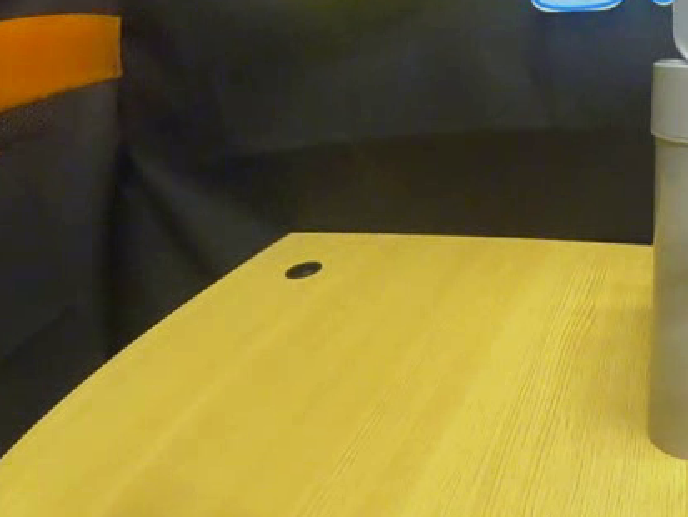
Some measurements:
Operator: The spot at pixel (215, 484) or the spot at pixel (327, 351), which one's closer?
Robot: spot at pixel (215, 484)
Operator: Looking at this photo, would you say the spot at pixel (550, 227) is nearer to the camera than the spot at pixel (500, 437)?
Robot: no
Operator: So how far away from us is the spot at pixel (372, 389) in this picture, in centimeters?
Robot: 46.6
Operator: What's the distance from my viewpoint to the spot at pixel (687, 9), in centimeters?
Robot: 32.3
